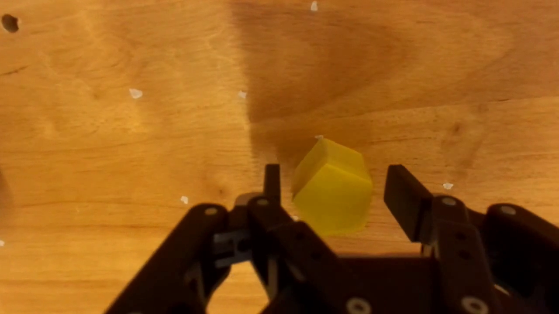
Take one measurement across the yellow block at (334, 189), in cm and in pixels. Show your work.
True size ≈ 4.1 cm
Edges: (292, 179), (372, 198)
Size in pixels = √((372 - 292)² + (198 - 179)²) = 82 px
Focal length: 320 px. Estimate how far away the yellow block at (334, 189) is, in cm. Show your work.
Depth = focal length · true size / size in pixels = 320 · 4.1 / 82 = 16.0 cm
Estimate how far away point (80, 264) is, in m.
0.235
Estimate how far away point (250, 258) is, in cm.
12.1
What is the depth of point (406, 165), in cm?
18.3
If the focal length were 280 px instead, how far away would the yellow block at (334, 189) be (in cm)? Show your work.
Depth = focal length · true size / size in pixels = 280 · 4.1 / 82 = 14.0 cm
